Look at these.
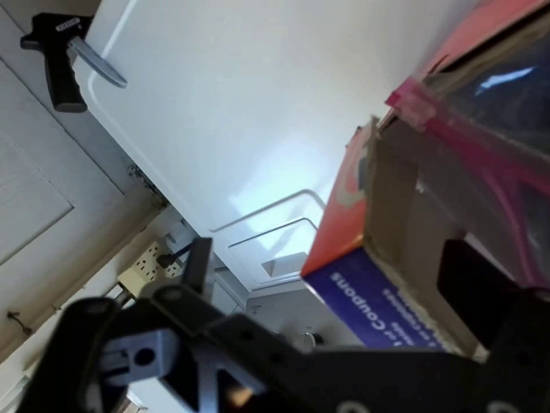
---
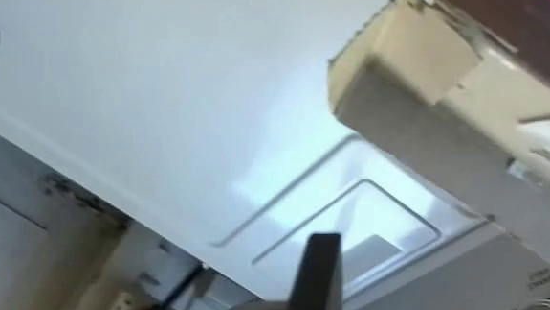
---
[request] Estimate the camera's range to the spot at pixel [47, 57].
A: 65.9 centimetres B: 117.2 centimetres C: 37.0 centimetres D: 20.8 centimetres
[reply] A
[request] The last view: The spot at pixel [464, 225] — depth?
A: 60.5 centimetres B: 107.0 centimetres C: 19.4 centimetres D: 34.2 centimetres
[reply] A
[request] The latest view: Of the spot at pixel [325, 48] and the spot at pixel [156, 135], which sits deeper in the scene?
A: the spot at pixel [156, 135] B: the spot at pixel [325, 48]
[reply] A
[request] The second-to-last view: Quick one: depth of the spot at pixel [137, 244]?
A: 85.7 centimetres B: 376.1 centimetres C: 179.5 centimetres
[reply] A
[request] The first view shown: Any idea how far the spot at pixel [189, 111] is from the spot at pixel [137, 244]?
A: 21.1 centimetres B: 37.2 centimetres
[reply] B
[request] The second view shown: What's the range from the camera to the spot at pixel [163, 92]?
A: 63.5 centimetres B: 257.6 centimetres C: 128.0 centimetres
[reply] A
